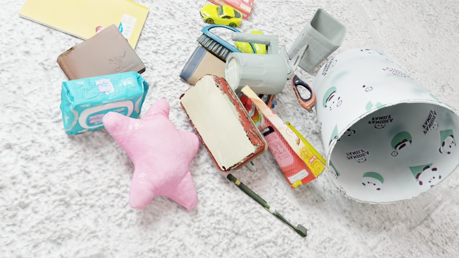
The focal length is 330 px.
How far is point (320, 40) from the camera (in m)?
0.764
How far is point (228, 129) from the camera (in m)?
0.554
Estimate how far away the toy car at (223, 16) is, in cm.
78.6
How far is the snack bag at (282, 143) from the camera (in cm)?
63.0
